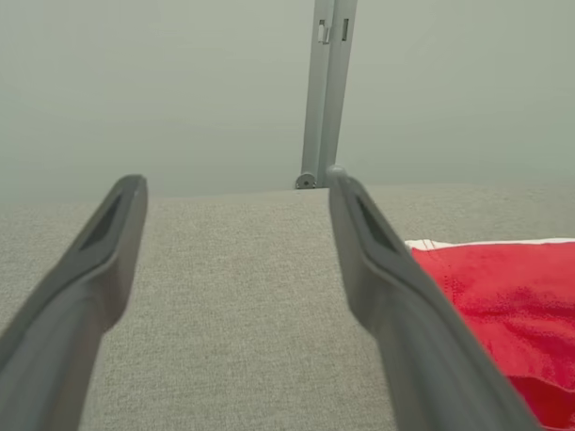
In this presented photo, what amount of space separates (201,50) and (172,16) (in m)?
0.065

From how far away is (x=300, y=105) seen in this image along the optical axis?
75.0 cm

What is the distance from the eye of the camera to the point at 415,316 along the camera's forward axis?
7.8 cm

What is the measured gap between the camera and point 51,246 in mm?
376

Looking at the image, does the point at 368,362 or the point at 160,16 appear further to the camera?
the point at 160,16

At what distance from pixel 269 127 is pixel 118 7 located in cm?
29.9

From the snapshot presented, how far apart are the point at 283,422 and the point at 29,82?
604mm

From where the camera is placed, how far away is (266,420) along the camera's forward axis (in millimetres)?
263

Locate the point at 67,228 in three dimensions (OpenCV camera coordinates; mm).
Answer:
(-201, 13, 403)

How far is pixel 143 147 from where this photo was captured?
718mm

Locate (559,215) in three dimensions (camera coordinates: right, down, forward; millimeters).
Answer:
(264, -1, 488)

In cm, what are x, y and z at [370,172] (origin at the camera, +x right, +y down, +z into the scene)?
(14.8, -8.0, 86.2)

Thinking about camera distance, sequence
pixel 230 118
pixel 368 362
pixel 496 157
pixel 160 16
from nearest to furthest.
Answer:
pixel 368 362 → pixel 160 16 → pixel 230 118 → pixel 496 157

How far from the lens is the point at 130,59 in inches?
25.29

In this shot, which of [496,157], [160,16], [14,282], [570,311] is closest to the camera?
[570,311]

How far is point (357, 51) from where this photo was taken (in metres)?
0.739

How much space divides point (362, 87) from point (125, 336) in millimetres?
605

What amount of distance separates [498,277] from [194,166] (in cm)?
56.1

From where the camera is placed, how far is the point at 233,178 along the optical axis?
78.8 cm

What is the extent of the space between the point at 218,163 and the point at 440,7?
432 millimetres

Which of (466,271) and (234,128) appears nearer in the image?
(466,271)

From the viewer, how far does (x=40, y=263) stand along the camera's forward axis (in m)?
0.354
